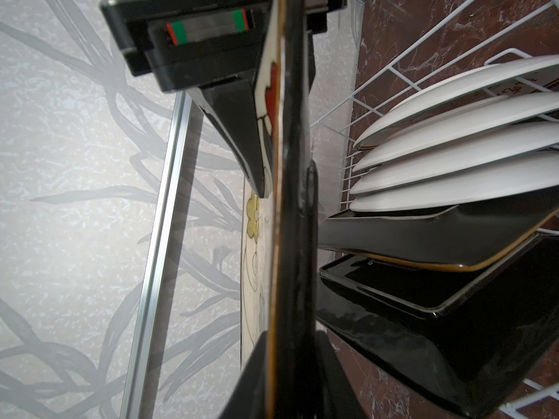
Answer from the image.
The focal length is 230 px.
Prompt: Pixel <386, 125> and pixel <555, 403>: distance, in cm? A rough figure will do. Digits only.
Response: 29

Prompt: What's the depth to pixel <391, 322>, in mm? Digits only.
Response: 151

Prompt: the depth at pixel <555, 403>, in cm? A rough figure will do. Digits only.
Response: 20

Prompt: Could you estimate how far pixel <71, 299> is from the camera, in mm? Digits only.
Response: 444

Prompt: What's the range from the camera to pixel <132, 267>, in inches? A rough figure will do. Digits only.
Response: 19

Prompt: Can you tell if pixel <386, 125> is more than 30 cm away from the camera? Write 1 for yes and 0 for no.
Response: 0

